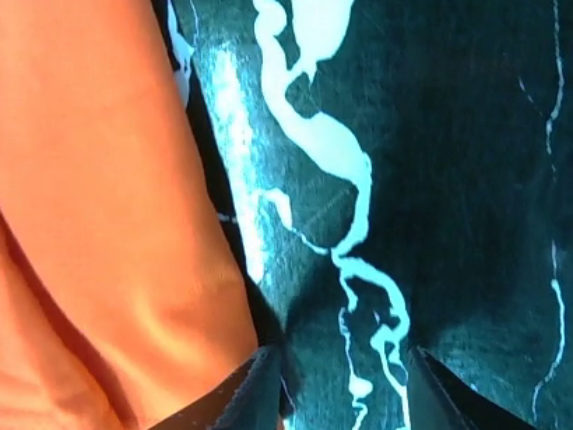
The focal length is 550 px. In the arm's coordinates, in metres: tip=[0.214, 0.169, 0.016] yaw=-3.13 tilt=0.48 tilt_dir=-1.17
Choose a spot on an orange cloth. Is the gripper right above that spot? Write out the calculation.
Orange cloth: at (71, 305)
Spot straight below the gripper: (345, 347)
Gap right in the picture ≈ -0.070 m
Gap up in the picture ≈ 0.018 m
Picture right, in the arm's axes = (cos(yaw), sin(yaw)) = (cos(-3.13), sin(-3.13)) = (-1.000, -0.012)
Picture up, in the arm's axes = (-sin(yaw), cos(yaw)) = (0.012, -1.000)
Move = gap right × picture right + gap up × picture up = -0.070 × (-1.000, -0.012) + 0.018 × (0.012, -1.000) = (0.070, -0.017) m
New position = tip + move = (0.214, 0.169) + (0.070, -0.017) = (0.284, 0.152) m
Distance to move = √(0.070² + (-0.017)²) = 0.072 m
Lined up (within 0.02 m)? 0.072 ≥ 0.02, so no
